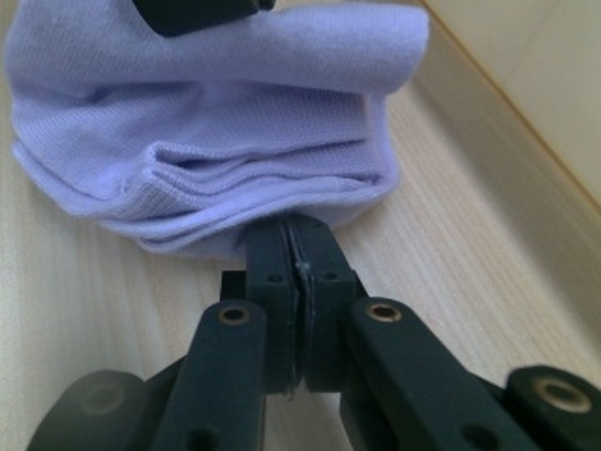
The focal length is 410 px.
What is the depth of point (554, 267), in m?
0.112
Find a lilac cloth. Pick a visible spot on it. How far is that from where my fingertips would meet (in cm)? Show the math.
Where the fingertips would meet: at (279, 256), depth: about 11.2 cm
Lilac cloth: at (211, 128), depth: about 9.3 cm
Forward = object depth - fingertip depth = 9.3 - 11.2 = -1.9 cm
Right of the fingertips: about -1.7 cm
Down from the fingertips: about -3.1 cm
Distance = sqrt(forward^2 + right^2 + down^2) = sqrt((-1.9)^2 + (-1.7)^2 + (-3.1)^2) = 4.0 cm
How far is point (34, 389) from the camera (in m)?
0.103
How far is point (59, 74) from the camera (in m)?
0.094
